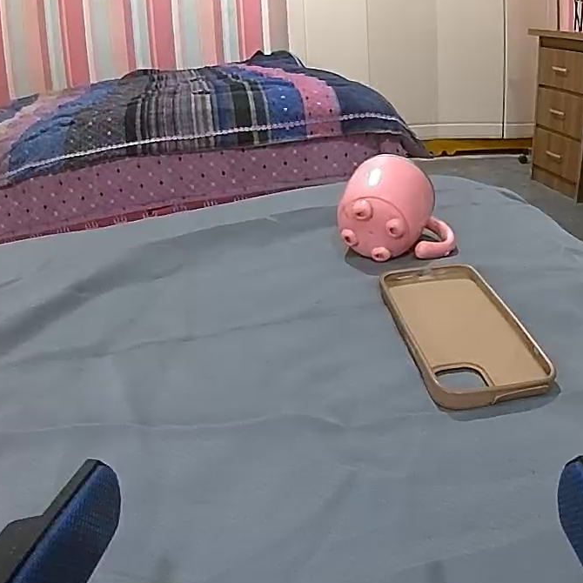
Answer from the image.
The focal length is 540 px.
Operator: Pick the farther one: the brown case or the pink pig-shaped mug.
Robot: pink pig-shaped mug
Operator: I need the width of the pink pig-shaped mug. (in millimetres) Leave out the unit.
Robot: 88
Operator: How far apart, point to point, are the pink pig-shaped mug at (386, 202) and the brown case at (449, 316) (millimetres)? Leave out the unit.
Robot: 116
